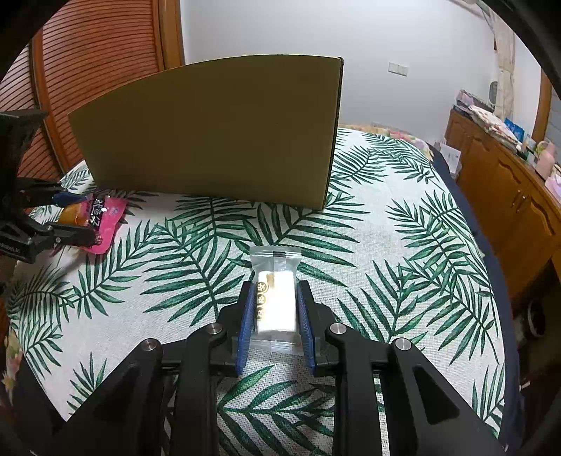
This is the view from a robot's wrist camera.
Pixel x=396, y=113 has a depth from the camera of 151 centimetres.
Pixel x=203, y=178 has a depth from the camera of 18 centimetres.
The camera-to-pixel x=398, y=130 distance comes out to 161 centimetres.
